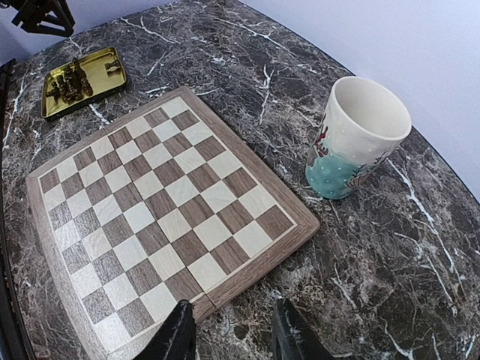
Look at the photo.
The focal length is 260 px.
Prompt: How far up or down in the gripper frame must the TCP shift to be aligned with the white mug in millimeters?
Response: up by 15mm

Prompt: How far is the white mug laterally from where the fingertips are?
(1) right by 115mm
(2) left by 115mm
Response: 1

Prompt: Horizontal alignment with the board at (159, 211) requires moving which way, left or right?
(1) left
(2) right
Response: 1

Prompt: How much more forward travel do the fingers need to be level with the board?
(1) 83mm
(2) 119mm
(3) 171mm
Response: 3

